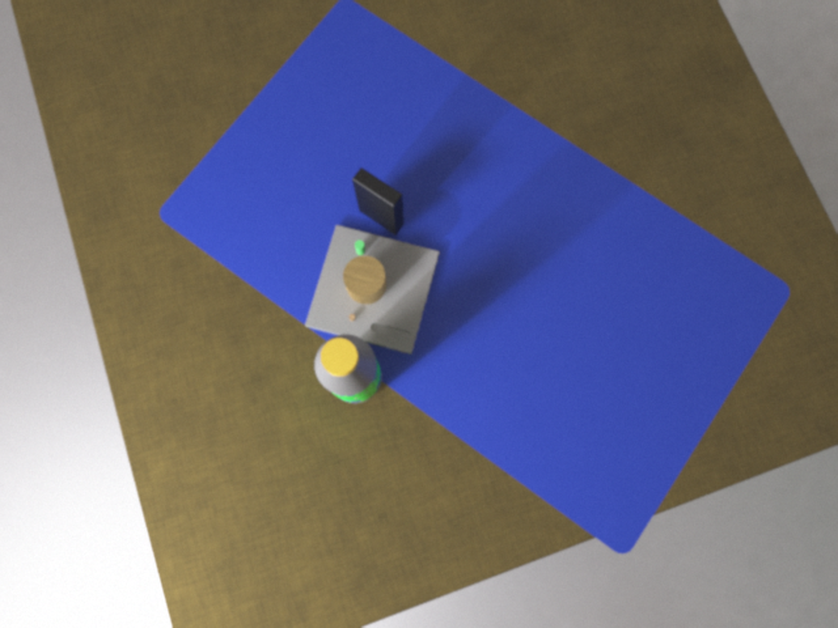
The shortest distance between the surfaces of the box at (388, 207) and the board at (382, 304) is 0.7 cm.
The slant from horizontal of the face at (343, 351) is 0 degrees.
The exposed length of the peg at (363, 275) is 3.9 cm.
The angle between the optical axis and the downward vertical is 12 degrees.
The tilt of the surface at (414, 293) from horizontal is 0 degrees.
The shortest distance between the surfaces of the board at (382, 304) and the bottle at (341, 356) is 1.2 cm.
